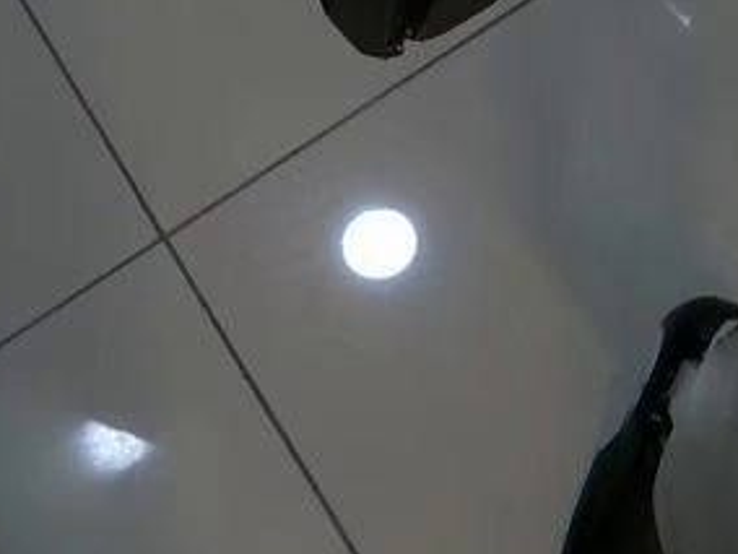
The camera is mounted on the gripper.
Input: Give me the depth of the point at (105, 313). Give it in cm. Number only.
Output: 67.0
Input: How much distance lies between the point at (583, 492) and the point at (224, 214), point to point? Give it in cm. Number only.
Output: 28.1
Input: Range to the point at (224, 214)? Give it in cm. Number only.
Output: 67.8
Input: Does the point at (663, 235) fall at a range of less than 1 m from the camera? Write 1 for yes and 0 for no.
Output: 1
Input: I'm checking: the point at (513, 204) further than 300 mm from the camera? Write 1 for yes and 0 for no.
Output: 1
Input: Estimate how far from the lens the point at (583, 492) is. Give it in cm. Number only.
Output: 61.8
